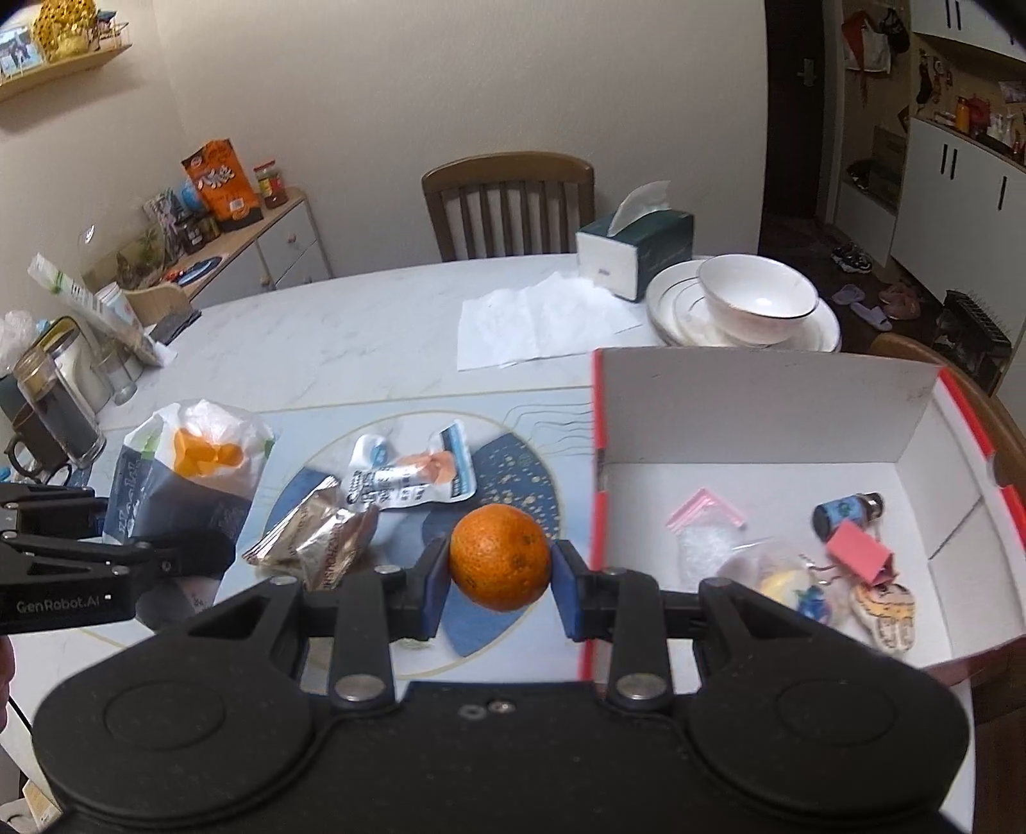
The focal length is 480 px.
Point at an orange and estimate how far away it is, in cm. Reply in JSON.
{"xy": [501, 555], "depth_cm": 13.3}
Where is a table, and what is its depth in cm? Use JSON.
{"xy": [334, 339], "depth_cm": 56.6}
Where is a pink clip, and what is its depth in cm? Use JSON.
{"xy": [857, 551], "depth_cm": 24.3}
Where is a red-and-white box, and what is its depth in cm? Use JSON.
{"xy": [757, 410], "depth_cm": 30.6}
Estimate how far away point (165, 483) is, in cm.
16.0
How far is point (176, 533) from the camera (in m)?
0.164
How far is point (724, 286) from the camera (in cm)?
40.5
